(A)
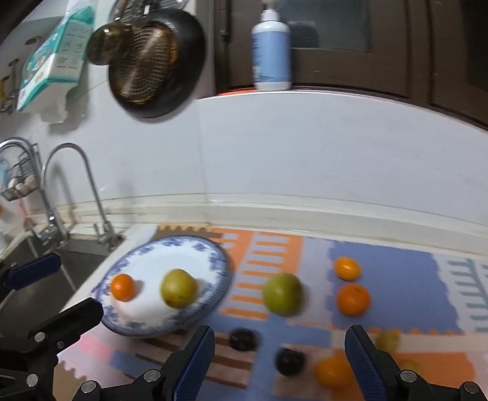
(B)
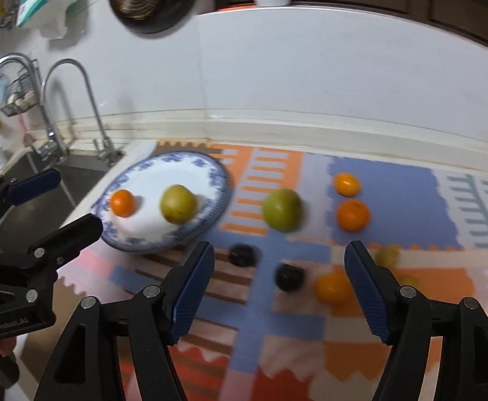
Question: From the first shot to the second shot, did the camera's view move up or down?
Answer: down

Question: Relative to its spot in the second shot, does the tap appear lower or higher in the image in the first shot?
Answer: lower

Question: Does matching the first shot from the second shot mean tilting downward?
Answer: no

